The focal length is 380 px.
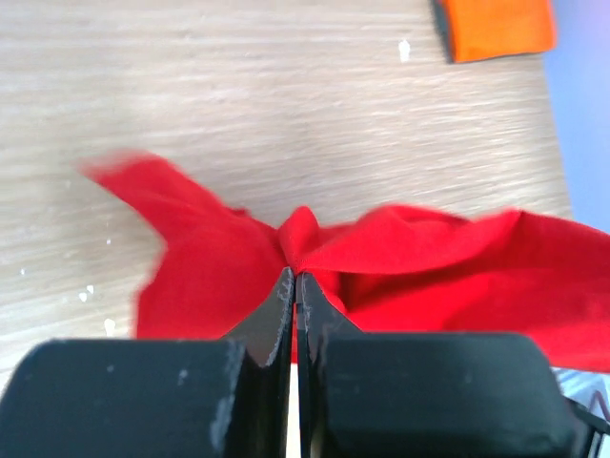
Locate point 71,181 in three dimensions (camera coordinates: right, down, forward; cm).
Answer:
(-24.3, -5.1, 38.5)

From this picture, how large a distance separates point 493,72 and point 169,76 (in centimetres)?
51.2

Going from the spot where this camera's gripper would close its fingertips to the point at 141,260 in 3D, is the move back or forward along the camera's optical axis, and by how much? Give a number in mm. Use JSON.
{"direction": "forward", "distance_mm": 256}

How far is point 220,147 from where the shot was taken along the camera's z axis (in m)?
0.444

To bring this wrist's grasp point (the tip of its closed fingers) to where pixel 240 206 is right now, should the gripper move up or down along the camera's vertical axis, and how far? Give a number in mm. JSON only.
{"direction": "up", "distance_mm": 47}

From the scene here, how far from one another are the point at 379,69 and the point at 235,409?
0.569 m

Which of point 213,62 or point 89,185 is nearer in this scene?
point 89,185

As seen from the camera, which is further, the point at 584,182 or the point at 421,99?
the point at 584,182

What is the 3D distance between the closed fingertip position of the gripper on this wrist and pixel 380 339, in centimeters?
11.6

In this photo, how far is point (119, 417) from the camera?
0.030m

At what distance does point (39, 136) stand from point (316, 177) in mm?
307

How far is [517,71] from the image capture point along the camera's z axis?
636 millimetres

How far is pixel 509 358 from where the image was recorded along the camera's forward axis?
0.109 feet

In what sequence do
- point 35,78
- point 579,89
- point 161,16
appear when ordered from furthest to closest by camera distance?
point 579,89 > point 161,16 > point 35,78

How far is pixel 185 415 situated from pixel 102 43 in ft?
1.584

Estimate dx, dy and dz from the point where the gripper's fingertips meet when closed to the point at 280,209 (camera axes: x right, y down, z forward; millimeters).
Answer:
(-28, -45, 317)

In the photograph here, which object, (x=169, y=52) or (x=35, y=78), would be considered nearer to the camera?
(x=35, y=78)

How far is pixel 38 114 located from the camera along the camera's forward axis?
14.88 inches

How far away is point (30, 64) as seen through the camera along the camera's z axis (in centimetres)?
37.8

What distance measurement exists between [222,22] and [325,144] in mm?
194

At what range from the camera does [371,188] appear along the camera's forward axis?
0.517 metres

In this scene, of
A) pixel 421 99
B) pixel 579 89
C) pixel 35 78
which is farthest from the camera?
pixel 579 89

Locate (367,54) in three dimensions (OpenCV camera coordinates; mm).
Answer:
(87, -249, 527)

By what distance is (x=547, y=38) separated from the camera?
24.70 inches

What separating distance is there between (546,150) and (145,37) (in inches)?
25.71

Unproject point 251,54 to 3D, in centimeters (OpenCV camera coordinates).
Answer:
(-6.8, -22.0, 46.5)

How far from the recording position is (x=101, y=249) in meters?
0.392
